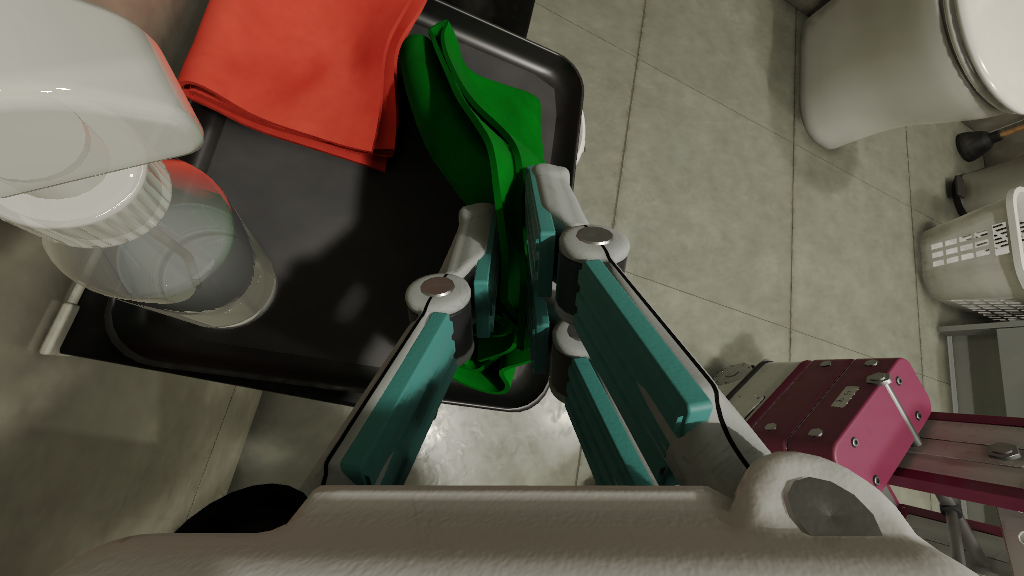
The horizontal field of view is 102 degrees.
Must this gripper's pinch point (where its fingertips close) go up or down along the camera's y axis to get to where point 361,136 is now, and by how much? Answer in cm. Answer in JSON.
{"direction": "up", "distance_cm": 7.2}

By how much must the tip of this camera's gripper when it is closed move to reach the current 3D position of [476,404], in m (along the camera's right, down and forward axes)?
(-0.020, 0.075, 0.097)

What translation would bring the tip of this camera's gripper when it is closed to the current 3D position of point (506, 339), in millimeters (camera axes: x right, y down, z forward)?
(-2, 31, 34)

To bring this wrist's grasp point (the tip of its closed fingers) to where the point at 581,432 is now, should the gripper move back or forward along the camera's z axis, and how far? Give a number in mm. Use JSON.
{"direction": "back", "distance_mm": 35}

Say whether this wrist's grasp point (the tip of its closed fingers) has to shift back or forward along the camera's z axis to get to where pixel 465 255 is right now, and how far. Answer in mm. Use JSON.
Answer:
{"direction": "back", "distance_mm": 21}

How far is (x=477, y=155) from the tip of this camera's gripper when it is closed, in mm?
39

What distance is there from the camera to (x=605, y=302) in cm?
7.3

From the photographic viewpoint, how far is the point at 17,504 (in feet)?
0.63

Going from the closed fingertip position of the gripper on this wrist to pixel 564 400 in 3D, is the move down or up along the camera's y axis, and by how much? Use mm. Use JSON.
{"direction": "down", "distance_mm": 40}

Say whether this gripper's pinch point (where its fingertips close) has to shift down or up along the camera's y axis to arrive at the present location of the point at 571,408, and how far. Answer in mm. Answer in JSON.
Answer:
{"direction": "down", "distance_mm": 40}

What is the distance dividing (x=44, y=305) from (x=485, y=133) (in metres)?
0.20

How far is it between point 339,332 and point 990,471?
0.93 m

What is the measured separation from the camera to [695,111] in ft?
4.14

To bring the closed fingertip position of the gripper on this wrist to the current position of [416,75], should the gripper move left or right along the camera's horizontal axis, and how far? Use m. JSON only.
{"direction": "left", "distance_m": 0.046}

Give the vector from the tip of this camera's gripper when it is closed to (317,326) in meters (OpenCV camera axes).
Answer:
(-0.101, 0.031, 0.087)

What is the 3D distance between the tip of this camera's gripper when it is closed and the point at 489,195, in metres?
0.02

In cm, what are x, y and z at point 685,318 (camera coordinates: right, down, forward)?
(45.6, 8.0, 109.9)

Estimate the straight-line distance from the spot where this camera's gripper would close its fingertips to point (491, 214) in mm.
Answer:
14

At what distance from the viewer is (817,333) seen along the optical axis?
4.197 feet

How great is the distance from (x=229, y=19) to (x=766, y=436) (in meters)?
0.91
